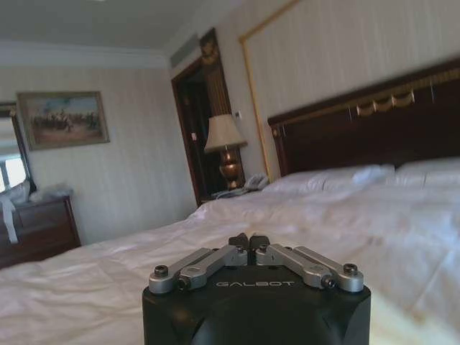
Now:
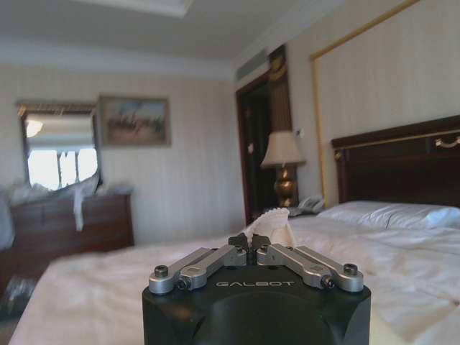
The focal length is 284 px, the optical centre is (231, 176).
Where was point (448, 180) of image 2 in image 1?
[370, 143]
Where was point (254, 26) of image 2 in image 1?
[182, 10]
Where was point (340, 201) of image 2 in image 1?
[282, 175]
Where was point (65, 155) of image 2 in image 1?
out of view
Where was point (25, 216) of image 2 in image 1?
out of view
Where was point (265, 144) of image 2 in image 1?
[206, 129]
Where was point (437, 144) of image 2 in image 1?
[358, 112]
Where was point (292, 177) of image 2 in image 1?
[236, 158]
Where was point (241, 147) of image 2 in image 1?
[184, 135]
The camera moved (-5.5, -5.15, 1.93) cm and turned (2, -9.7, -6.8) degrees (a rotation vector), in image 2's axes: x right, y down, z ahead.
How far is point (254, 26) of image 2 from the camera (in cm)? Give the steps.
Match in image 1: (182, 10)
Lens distortion: small
Without the rotation = (182, 10) rotated by (-2, 9.7, 6.8) degrees = (250, 23)
Parallax in x = 250 - 254 = -4 px, too small to triangulate
Estimated depth ≈ 300.6 cm
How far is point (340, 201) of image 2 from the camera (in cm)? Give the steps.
Match in image 1: (282, 175)
Lens distortion: small
Without the rotation = (282, 175) rotated by (-2, 9.7, 6.8) degrees = (333, 194)
Parallax in x = 333 - 340 = -7 px, too small to triangulate
Estimated depth ≈ 236.6 cm
